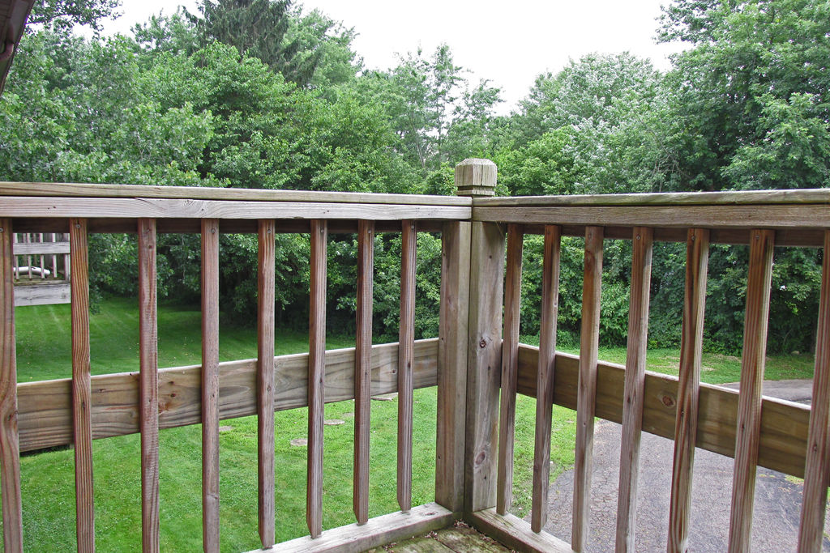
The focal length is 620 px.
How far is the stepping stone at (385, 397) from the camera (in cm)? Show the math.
Edges: (370, 397), (397, 396)
Actual size ≈ 30.9 cm
Apparent size = √((397 - 370)² + (397 - 396)²) = 27 px
Distance = focal length · actual size / apparent size = 620 · 30.9 / 27 = 709.6 cm
